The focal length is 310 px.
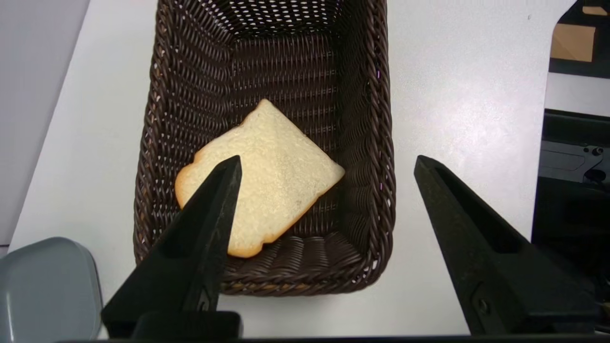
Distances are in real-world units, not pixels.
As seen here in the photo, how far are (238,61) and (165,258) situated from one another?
33.1 centimetres

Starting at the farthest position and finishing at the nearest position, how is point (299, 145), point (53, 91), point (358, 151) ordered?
point (53, 91), point (299, 145), point (358, 151)

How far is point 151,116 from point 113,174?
17.0 centimetres

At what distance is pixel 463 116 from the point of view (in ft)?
1.124

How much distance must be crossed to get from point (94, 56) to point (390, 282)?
480mm

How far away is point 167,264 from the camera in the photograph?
7.2cm

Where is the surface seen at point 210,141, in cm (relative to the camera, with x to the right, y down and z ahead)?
(-9.4, -2.8, 31.7)

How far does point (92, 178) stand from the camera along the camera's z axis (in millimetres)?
395

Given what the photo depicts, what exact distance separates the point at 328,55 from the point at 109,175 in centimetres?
31.3

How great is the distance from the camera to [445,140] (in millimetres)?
340

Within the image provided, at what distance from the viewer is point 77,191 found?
1.294 feet

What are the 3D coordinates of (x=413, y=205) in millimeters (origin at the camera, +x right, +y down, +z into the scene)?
(121, 39, 332)

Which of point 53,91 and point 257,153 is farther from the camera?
point 53,91

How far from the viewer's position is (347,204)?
29.2cm

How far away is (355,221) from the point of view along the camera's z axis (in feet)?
0.871

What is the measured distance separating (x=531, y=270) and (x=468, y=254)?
0.64 inches

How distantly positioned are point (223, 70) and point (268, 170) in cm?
13.9

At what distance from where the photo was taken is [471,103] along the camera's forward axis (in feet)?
1.129

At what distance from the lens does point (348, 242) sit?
0.279m

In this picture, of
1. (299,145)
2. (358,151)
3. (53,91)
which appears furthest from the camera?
(53,91)

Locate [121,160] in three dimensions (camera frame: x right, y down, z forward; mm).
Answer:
(-232, -11, 393)

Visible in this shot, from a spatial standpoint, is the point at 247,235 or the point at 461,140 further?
the point at 461,140

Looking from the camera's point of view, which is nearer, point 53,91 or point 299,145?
point 299,145
